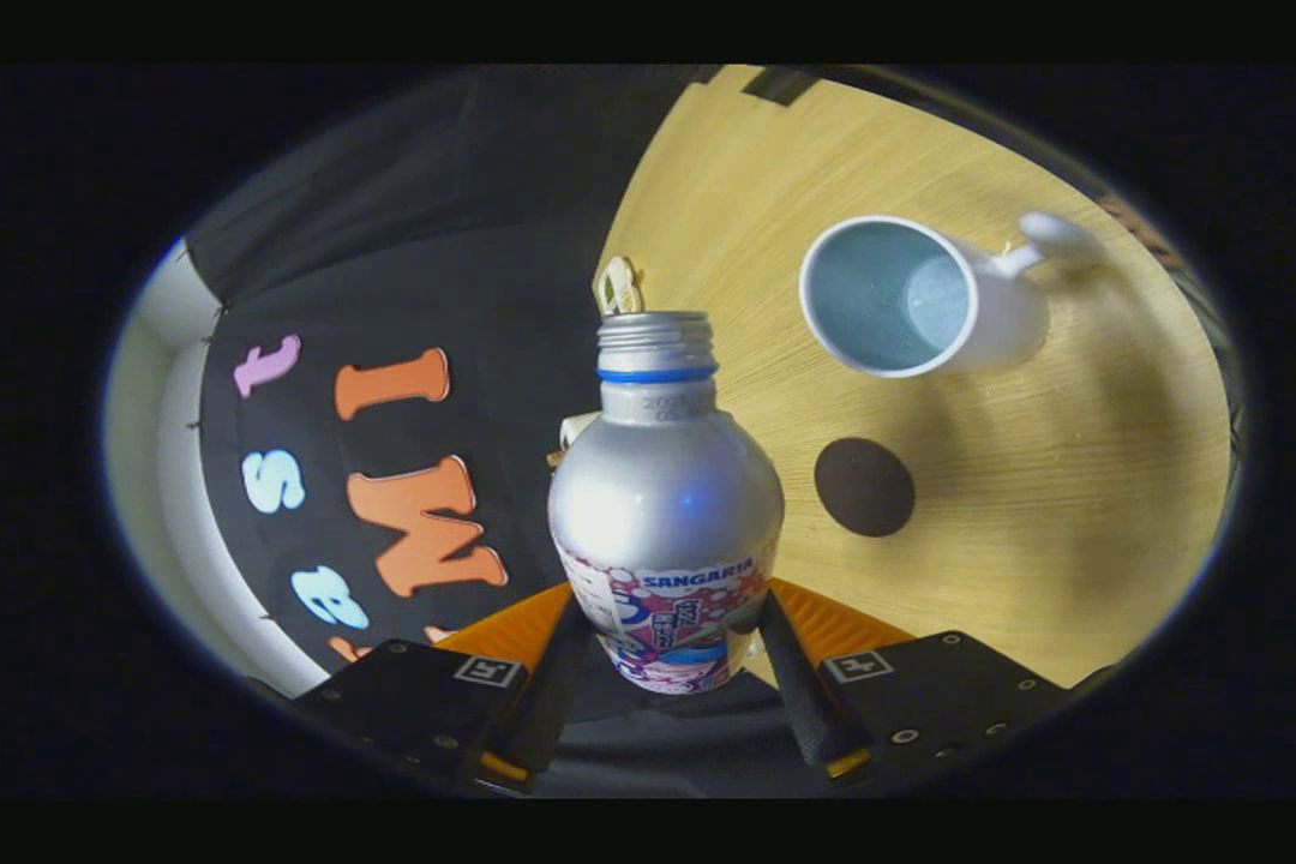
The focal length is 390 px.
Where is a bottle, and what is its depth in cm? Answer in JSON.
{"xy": [664, 490], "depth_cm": 8.5}
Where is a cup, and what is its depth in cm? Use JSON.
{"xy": [919, 304], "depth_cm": 13.3}
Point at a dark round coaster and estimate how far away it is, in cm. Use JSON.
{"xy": [867, 490], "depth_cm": 20.8}
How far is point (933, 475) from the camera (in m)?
0.165
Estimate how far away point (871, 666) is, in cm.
6.6
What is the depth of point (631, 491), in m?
0.086
